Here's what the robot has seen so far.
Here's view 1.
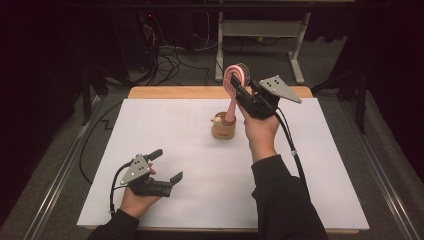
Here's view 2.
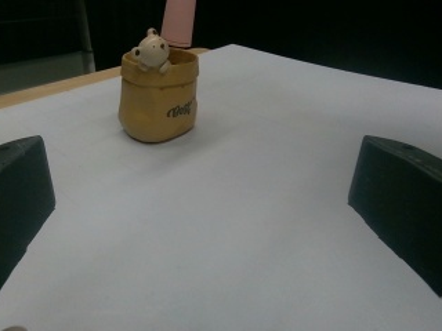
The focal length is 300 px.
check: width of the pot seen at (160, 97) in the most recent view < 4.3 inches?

Yep.

